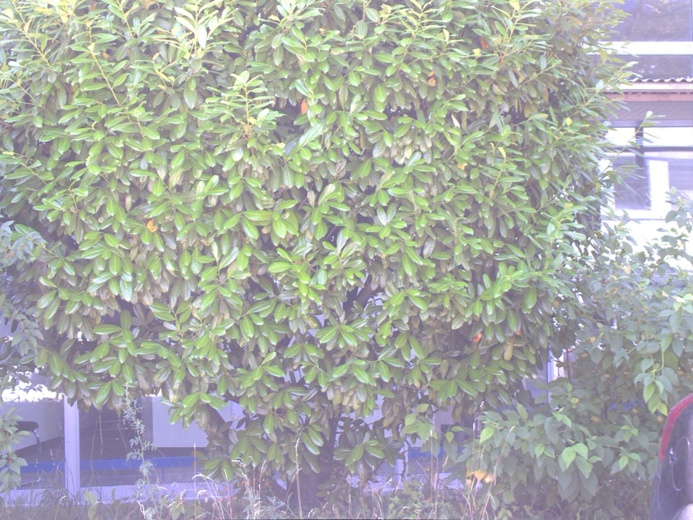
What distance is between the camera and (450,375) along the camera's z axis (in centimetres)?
727

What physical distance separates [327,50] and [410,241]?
95 cm

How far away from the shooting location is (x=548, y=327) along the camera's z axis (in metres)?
7.08

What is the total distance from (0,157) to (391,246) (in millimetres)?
2078

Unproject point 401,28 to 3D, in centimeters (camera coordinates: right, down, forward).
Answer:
(25, -104, 673)

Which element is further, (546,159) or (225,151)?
(546,159)

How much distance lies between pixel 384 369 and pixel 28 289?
1774mm

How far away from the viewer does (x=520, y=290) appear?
6798mm

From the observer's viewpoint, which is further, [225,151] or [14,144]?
[14,144]

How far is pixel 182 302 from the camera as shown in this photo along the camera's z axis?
22.3ft

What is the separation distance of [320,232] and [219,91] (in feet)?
2.54

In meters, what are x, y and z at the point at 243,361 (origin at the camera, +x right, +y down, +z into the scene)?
(-0.52, 0.51, 7.45)

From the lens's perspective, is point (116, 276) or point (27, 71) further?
point (27, 71)

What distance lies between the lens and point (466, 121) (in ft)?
22.4

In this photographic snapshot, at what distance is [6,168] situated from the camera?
668 centimetres

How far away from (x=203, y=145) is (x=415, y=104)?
983mm

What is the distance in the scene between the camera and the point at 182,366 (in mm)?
6706

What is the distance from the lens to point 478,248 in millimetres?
6918

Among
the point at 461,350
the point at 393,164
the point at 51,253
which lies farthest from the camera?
the point at 461,350

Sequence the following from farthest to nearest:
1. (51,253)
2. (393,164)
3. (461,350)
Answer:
1. (461,350)
2. (393,164)
3. (51,253)

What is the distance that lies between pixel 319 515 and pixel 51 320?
204 cm

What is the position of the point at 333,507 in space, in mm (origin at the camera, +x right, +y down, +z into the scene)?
(-69, 1339, 8102)

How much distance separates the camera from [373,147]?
21.9 ft
